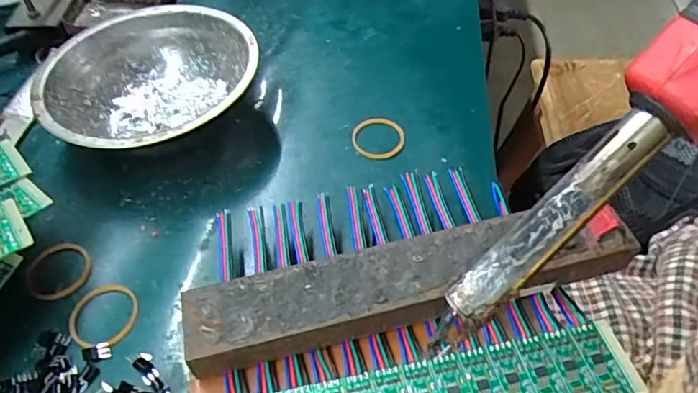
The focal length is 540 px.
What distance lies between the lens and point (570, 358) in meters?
0.218

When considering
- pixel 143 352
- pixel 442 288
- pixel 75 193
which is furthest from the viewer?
pixel 75 193

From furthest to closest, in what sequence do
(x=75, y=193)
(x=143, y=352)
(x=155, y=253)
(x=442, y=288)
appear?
(x=75, y=193)
(x=155, y=253)
(x=143, y=352)
(x=442, y=288)

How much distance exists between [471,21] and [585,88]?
1.130ft

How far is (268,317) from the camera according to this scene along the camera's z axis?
215 millimetres

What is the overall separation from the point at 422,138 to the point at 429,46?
0.093m

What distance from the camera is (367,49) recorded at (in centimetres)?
38.6

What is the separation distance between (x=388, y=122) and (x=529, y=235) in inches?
6.98

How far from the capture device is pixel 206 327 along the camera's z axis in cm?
21.4

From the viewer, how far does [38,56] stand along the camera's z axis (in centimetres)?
39.6

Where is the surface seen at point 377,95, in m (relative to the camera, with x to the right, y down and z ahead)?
(0.018, -0.065, 0.350)

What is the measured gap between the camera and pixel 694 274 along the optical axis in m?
0.333

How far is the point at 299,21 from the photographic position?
0.409 metres

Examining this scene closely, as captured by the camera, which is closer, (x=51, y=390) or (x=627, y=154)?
(x=627, y=154)

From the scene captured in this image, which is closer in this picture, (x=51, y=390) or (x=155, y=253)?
(x=51, y=390)

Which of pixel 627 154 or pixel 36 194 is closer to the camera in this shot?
pixel 627 154

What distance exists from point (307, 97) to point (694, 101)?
242mm

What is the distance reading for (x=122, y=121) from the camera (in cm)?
34.8

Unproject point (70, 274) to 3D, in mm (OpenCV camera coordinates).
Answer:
(-141, 40, 276)

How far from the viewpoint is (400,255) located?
0.757ft

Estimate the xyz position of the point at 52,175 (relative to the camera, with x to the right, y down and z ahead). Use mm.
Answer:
(-176, -13, 322)

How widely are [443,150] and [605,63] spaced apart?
0.489m

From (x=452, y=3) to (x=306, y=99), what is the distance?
15.1cm
